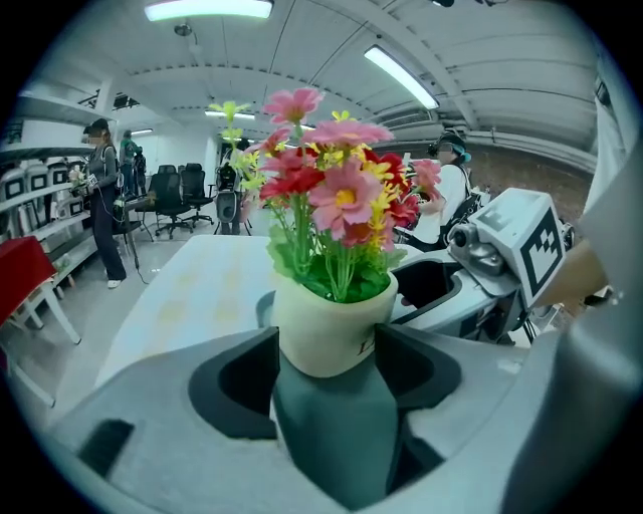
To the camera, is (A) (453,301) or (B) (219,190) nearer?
(A) (453,301)

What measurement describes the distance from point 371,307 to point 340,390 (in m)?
0.081

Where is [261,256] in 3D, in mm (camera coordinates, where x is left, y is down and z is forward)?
(131, 2, 299)

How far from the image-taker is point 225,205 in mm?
1928

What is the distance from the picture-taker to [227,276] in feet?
0.701

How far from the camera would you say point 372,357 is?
13.6 cm

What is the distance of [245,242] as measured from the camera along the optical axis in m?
0.346

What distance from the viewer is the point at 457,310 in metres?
0.089

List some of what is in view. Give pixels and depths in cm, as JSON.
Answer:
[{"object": "cream pot", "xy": [327, 326], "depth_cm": 9.5}]

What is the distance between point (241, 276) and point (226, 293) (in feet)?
0.152

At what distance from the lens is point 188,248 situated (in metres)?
0.257

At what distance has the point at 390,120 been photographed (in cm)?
241.4

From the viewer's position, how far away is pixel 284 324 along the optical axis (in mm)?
114

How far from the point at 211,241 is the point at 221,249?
0.059 m

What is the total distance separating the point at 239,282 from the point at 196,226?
328.6 centimetres

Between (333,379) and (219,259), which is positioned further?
(219,259)

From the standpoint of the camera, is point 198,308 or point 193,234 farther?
point 193,234

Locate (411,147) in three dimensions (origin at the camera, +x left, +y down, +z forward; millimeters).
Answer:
(-2000, -2522, 2796)
